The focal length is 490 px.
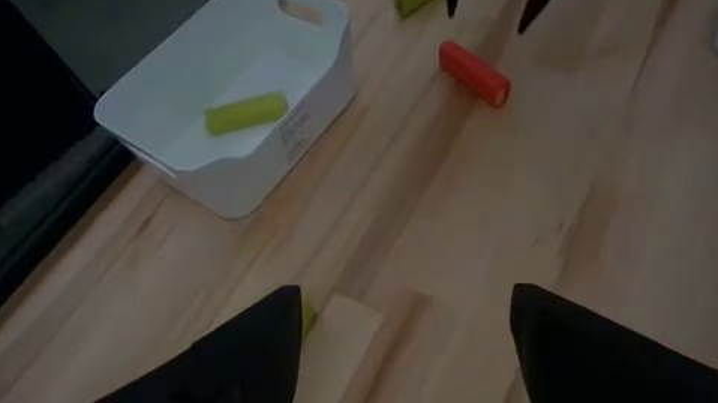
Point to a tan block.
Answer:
(345, 328)

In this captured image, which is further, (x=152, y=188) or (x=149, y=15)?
(x=149, y=15)

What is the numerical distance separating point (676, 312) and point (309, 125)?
305 millimetres

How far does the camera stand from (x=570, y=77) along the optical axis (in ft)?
1.42

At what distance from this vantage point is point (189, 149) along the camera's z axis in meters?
0.46

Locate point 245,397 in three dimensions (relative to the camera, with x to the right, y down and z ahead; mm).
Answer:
(-16, 28, 68)

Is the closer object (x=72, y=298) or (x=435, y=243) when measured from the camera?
(x=435, y=243)

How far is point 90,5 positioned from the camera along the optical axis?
2404mm

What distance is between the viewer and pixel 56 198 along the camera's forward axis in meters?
0.43

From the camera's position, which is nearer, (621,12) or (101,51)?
(621,12)

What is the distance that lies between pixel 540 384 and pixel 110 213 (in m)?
0.44

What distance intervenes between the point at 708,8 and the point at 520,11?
165mm

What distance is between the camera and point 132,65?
81.63 inches

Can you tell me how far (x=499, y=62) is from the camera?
0.46 meters

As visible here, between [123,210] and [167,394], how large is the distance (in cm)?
42.7

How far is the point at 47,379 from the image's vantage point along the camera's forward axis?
1.185 feet

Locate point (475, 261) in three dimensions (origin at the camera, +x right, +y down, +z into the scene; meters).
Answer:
(0.085, 0.044, 0.352)

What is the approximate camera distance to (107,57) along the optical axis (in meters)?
2.14
